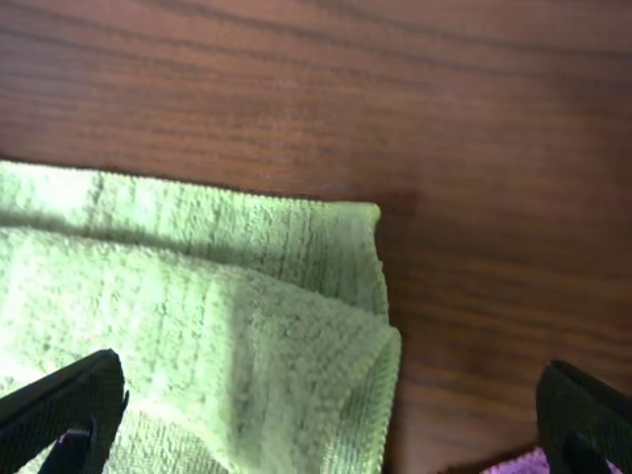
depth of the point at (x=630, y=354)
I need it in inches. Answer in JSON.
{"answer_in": 5.1}

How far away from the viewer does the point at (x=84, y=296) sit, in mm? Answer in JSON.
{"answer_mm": 157}

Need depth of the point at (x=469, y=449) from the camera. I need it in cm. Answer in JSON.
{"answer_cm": 13.3}

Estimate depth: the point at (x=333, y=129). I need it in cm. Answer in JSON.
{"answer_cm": 16.5}

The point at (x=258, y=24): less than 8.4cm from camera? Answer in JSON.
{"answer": false}

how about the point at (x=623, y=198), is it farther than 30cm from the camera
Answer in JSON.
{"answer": false}

